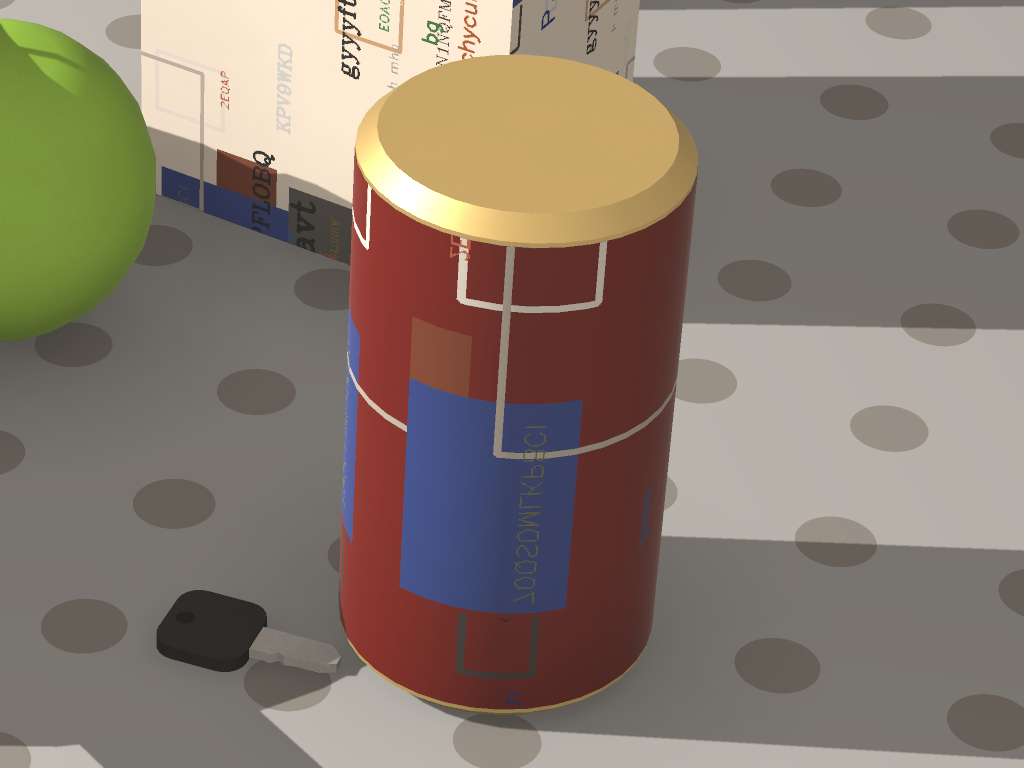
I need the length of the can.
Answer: 133 millimetres.
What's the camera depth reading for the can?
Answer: 685 millimetres.
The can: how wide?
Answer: 65 millimetres.
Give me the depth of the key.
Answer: 749 millimetres.
